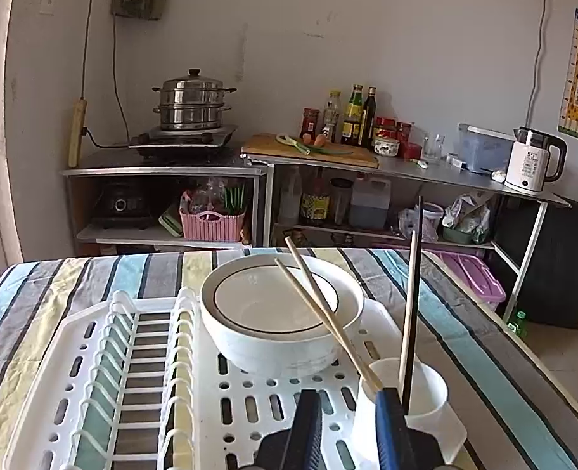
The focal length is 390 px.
Give me the range from the camera to pixel (x=513, y=93). Measure in feet. Tell me briefly.
From where the picture was taken, pixel (x=513, y=93) is about 4.9 feet away.

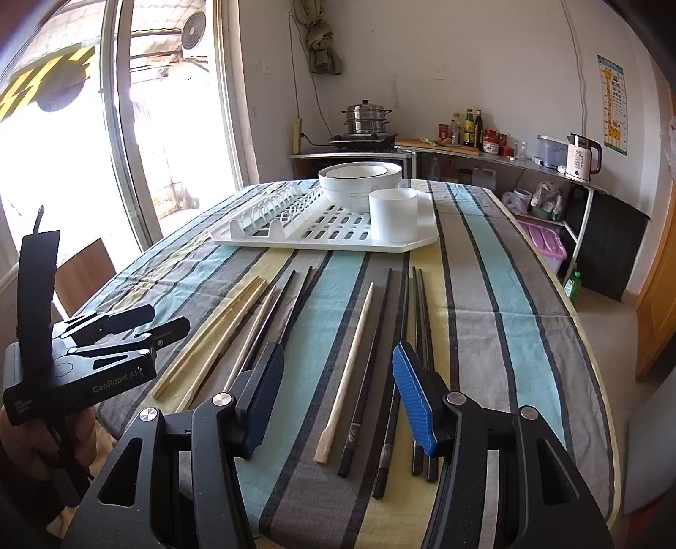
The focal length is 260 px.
Give me the range from the camera to pixel (x=367, y=219). Measure in feet. Tell me briefly.
From where the picture was taken, pixel (x=367, y=219) is about 1.4 feet away.

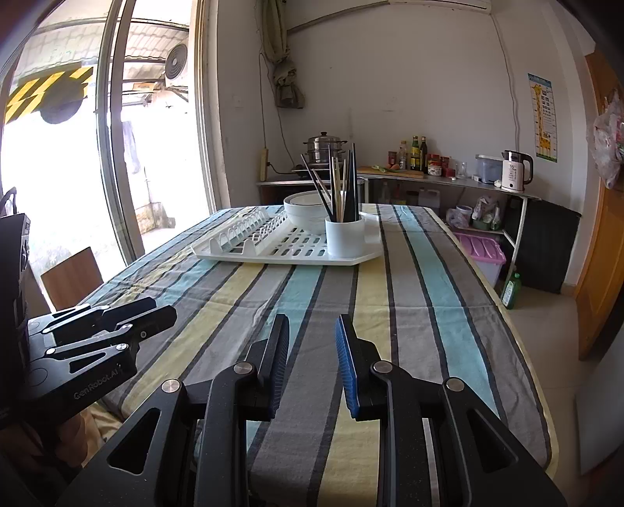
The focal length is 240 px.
Give me the range from the camera to pixel (x=397, y=256). Measure in feet. Tell me briefly.
From where the picture was taken, pixel (x=397, y=256) is about 1.3 feet away.

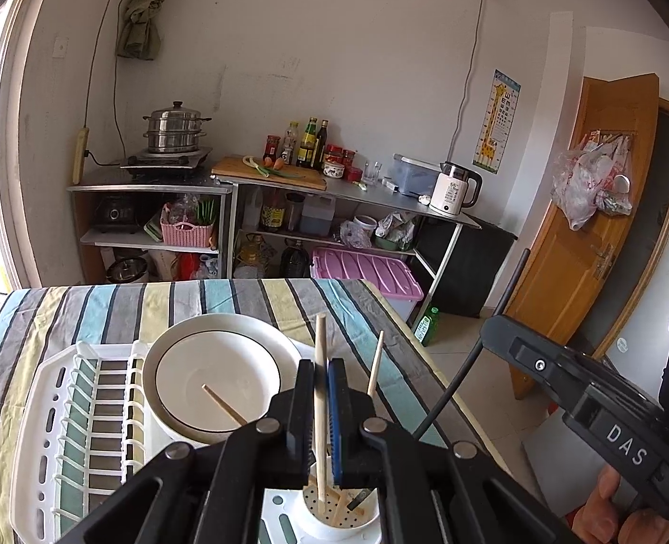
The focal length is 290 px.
Give me the range from the camera to pixel (x=381, y=249). Measure in feet. Tell me briefly.
From where the picture was taken, pixel (x=381, y=249) is about 5.2 feet away.

